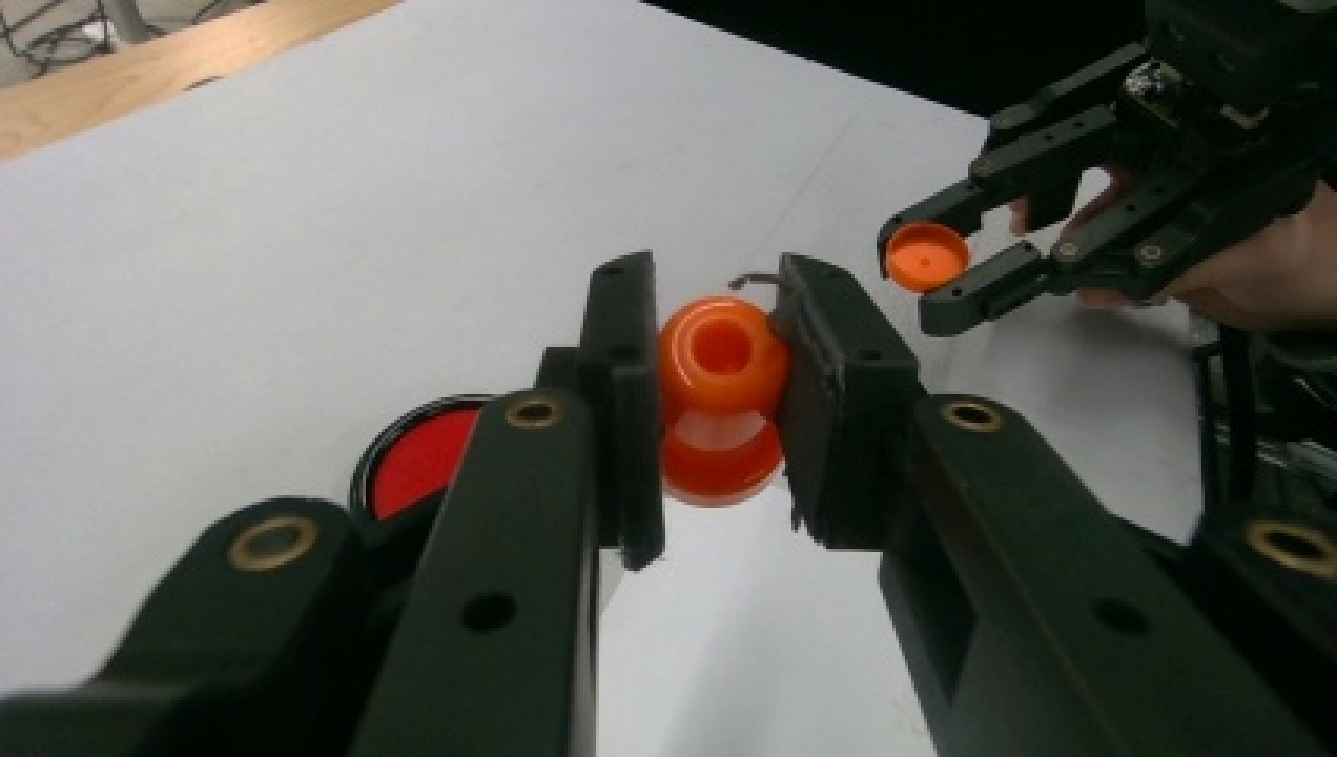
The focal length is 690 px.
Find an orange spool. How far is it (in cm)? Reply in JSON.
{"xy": [720, 351], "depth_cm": 10.3}
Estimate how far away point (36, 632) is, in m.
0.17
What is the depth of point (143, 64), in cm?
39.1
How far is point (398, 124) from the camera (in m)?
0.35
